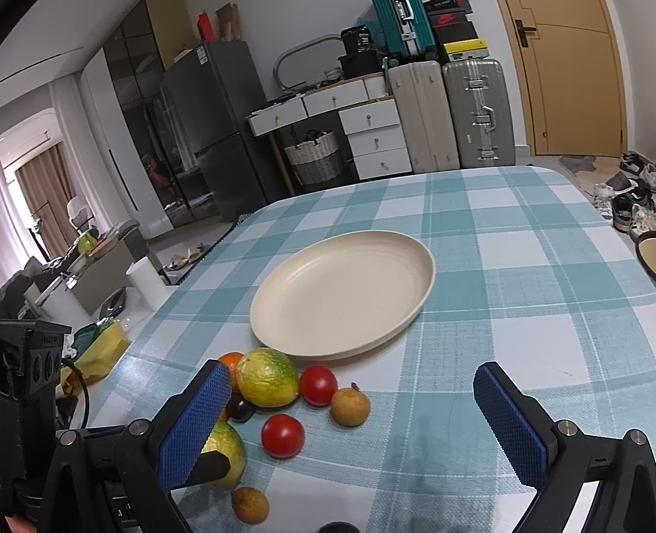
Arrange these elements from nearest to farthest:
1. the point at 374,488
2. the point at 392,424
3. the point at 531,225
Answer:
1. the point at 374,488
2. the point at 392,424
3. the point at 531,225

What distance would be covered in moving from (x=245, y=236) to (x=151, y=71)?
273.7cm

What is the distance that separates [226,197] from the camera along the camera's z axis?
2.56m

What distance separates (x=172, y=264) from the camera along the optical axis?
2.08 metres

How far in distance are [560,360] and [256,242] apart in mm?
517

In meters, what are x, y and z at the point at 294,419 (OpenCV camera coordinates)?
(-0.026, 0.109, 0.191)

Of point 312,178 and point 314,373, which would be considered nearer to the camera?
point 314,373

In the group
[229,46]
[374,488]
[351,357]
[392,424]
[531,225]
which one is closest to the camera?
[374,488]

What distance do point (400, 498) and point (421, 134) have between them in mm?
1910

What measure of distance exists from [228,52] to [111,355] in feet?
8.30

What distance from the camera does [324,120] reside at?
221.8 centimetres

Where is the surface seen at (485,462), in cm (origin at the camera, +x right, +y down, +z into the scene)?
(9.6, 12.2, 13.4)

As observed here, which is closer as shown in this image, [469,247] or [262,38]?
[469,247]

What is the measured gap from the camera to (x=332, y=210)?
56.3cm

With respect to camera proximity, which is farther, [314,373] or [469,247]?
[469,247]

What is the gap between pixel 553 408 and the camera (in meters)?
0.14

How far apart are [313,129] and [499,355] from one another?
2394 mm

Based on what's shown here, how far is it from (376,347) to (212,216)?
3022mm

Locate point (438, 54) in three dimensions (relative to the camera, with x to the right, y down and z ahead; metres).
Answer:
(0.657, -1.362, 1.419)

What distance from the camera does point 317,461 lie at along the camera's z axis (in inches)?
6.94

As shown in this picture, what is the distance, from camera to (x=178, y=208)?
2.96 m

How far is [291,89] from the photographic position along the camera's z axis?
2311 millimetres

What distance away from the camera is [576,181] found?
4.293 feet
